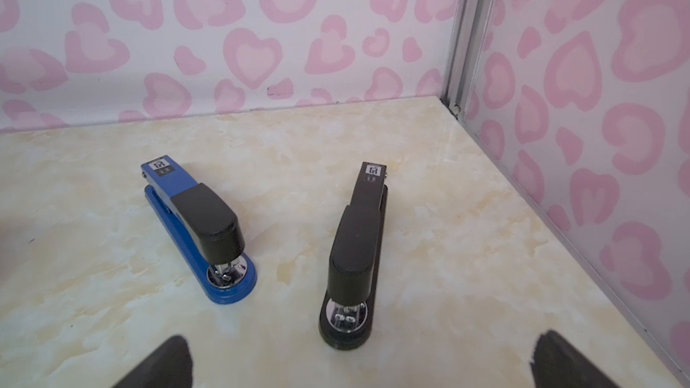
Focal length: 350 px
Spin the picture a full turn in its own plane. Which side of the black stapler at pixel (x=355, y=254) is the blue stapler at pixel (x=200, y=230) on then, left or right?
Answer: Left.
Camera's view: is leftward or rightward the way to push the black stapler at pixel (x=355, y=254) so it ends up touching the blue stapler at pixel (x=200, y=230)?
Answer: Leftward.
